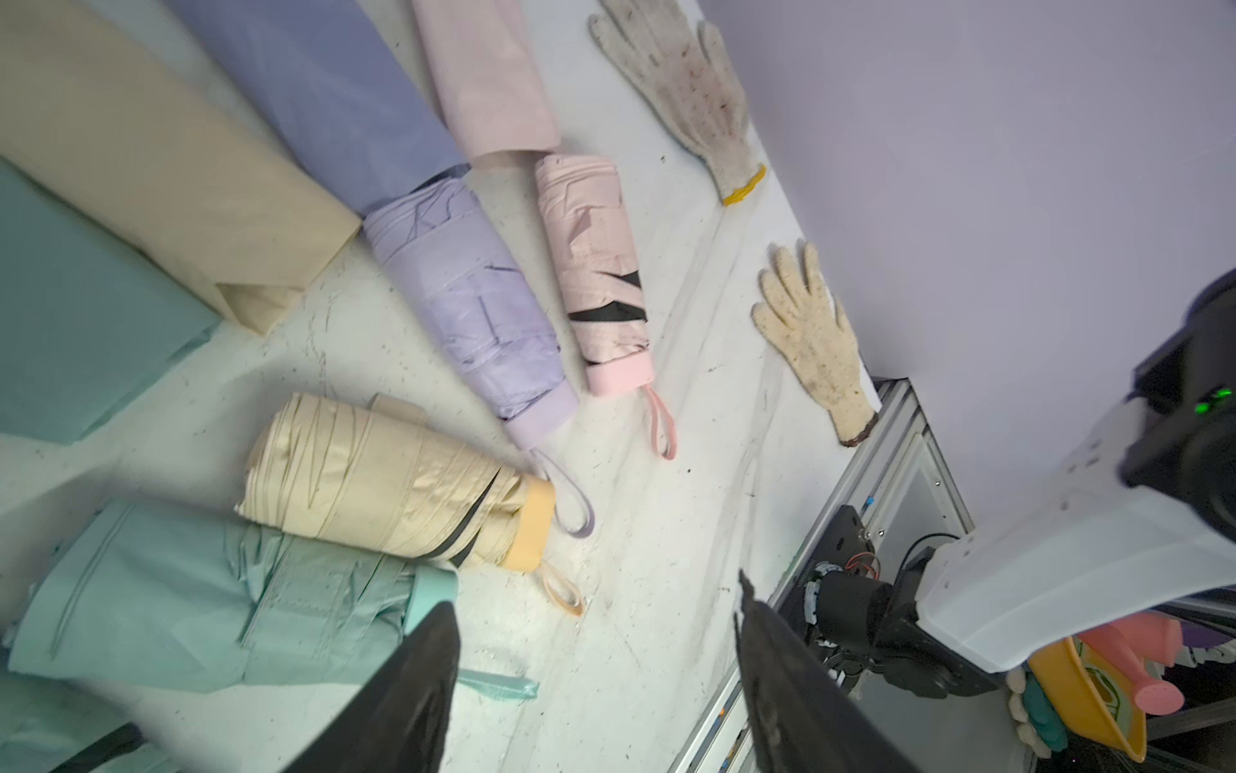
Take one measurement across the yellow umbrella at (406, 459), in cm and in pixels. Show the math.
Actual span ≈ 7.8 cm
Opposite edges: (386, 554), (417, 408)
Span in pixels = √((417 - 386)² + (554 - 408)²) = 149 px
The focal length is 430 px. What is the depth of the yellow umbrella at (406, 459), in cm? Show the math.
Depth = focal length × actual span / span in pixels = 430 × 7.8 / 149 = 22.5 cm
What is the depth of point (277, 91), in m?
0.233
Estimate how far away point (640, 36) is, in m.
0.392
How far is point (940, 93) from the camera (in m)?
0.410
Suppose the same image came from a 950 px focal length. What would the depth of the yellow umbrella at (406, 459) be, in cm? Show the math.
Depth = focal length × actual span / span in pixels = 950 × 7.8 / 149 = 49.7 cm
